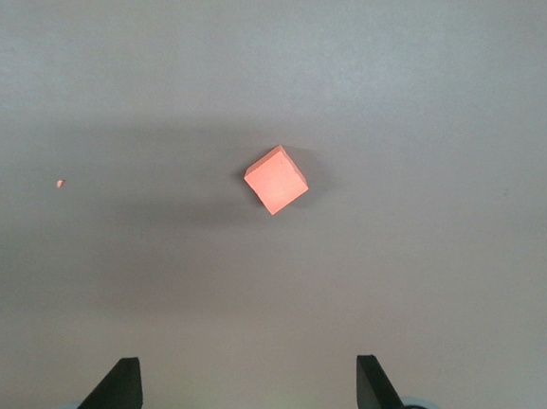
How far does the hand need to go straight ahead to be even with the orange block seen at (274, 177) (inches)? Roughly 12.9 in
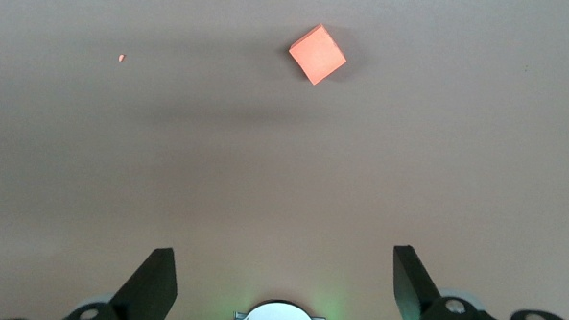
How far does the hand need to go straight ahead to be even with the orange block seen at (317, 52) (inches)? Roughly 15.4 in
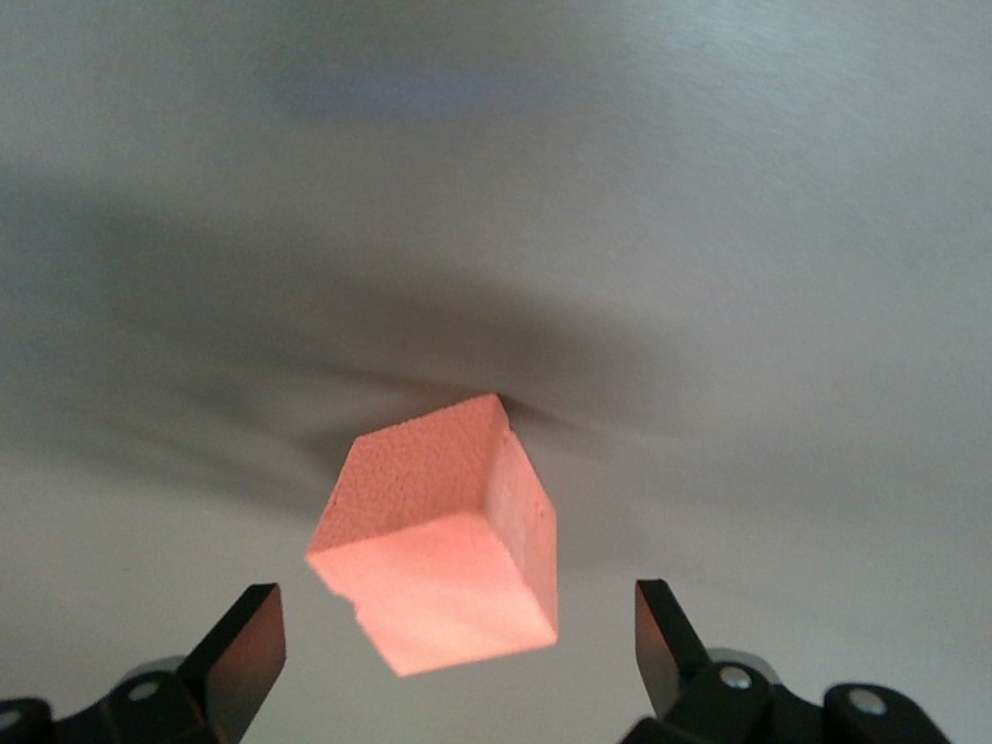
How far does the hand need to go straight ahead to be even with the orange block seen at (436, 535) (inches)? Roughly 0.4 in
